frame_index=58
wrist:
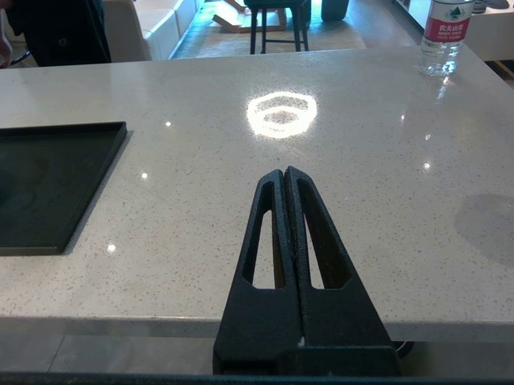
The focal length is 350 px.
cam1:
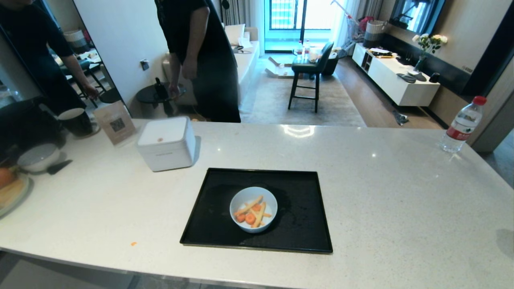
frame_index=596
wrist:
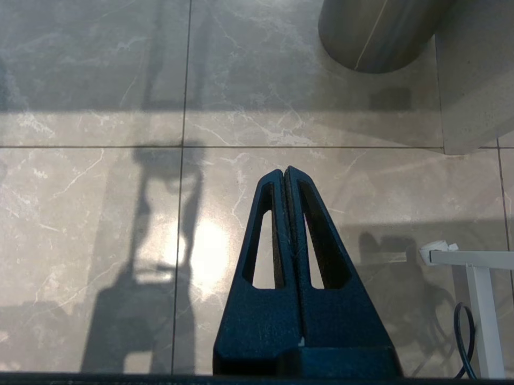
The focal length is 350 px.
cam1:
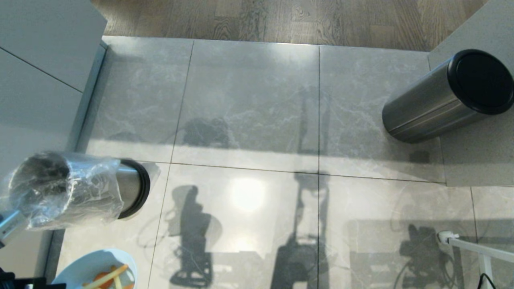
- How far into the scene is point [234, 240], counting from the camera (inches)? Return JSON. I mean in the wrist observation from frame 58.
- {"answer_in": 14.1}
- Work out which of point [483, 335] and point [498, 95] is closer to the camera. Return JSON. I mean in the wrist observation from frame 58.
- {"answer": "point [483, 335]"}
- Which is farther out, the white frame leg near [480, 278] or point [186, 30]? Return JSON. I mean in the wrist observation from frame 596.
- {"answer": "point [186, 30]"}
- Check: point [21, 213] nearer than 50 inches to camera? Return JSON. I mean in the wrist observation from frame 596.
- {"answer": true}
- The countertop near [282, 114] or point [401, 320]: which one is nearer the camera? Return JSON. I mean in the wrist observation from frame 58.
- {"answer": "point [401, 320]"}
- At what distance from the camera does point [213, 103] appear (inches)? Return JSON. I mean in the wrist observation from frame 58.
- {"answer_in": 23.0}
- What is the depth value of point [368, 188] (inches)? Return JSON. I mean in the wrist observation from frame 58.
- {"answer_in": 15.9}
